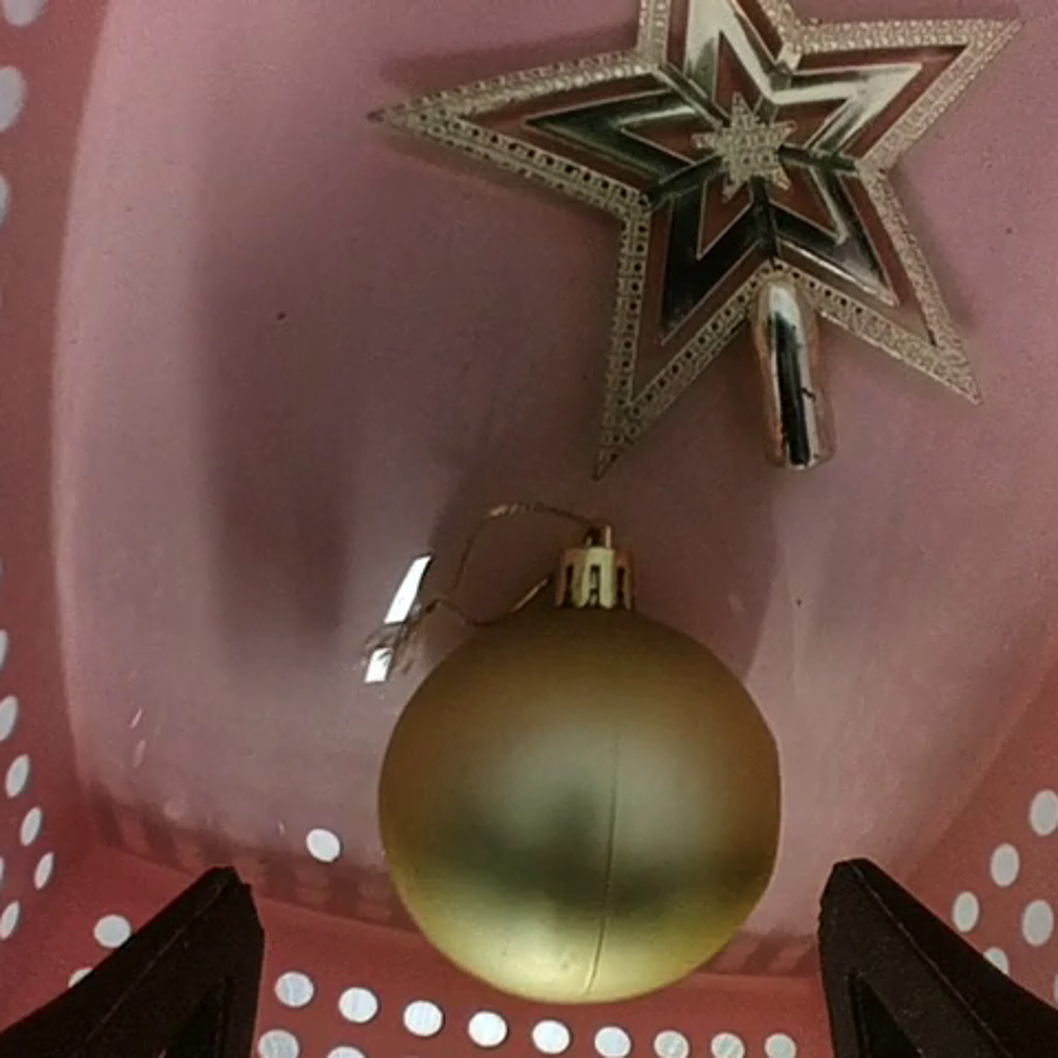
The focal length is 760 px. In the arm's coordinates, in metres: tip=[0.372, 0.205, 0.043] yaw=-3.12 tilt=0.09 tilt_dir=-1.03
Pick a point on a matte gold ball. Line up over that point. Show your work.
Matte gold ball: at (583, 781)
Where the gripper would land: (540, 916)
Gap right in the image ≈ 0.006 m
Gap up in the image ≈ 0.024 m
Image right, in the arm's axes = (cos(yaw), sin(yaw)) = (cos(-3.12), sin(-3.12)) = (-1.000, -0.022)
Image up, in the arm's axes = (-sin(yaw), cos(yaw)) = (0.022, -1.000)
Move = gap right × image right + gap up × image up = 0.006 × (-1.000, -0.022) + 0.024 × (0.022, -1.000) = (-0.005, -0.024) m
New position = tip + move = (0.372, 0.205) + (-0.005, -0.024) = (0.367, 0.181) m
Distance to move = √((-0.005)² + (-0.024)²) = 0.025 m
Lined up before moving (within 0.02 m)? 0.025 ≥ 0.02, so no
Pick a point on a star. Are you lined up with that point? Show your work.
Star: at (739, 142)
Where the gripper would land: (540, 916)
Gap right in the image ≈ 0.026 m
Gap up in the image ≈ 0.096 m
Image right, in the arm's axes = (cos(yaw), sin(yaw)) = (cos(-3.12), sin(-3.12)) = (-1.000, -0.022)
Image up, in the arm's axes = (-sin(yaw), cos(yaw)) = (0.022, -1.000)
Move = gap right × image right + gap up × image up = 0.026 × (-1.000, -0.022) + 0.096 × (0.022, -1.000) = (-0.024, -0.097) m
New position = tip + move = (0.372, 0.205) + (-0.024, -0.097) = (0.348, 0.108) m
Distance to move = √((-0.024)² + (-0.097)²) = 0.100 m
Lined up (within 0.02 m)? 0.100 ≥ 0.02, so no
